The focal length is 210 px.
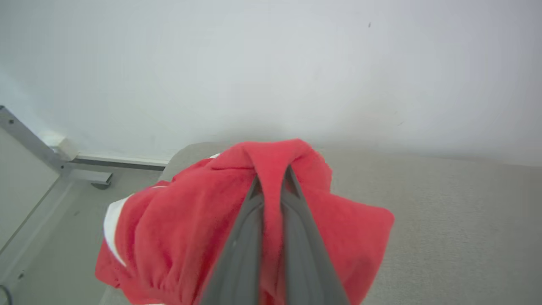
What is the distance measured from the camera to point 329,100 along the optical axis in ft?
1.811

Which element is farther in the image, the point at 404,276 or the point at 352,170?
the point at 352,170

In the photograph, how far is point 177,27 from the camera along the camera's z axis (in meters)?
0.425

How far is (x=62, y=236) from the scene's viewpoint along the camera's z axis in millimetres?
681

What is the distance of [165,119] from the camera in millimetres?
589

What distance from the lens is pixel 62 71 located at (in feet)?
1.567

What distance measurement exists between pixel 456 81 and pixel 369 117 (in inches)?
8.95

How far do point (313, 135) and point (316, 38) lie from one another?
0.894ft

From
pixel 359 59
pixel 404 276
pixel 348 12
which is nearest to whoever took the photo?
pixel 404 276

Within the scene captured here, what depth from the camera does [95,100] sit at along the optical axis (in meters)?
0.539

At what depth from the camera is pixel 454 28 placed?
1.386 feet

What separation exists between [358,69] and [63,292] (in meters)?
1.010

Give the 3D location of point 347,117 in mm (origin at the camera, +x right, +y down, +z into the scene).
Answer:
(218, -129, 591)

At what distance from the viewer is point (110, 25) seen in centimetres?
41.5

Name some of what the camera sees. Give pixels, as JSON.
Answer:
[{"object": "red garment", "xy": [190, 228]}]

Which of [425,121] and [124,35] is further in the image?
[425,121]

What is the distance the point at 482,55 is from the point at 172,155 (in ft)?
2.973

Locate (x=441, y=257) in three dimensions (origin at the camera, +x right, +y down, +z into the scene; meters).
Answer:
(0.301, 0.169, 0.350)
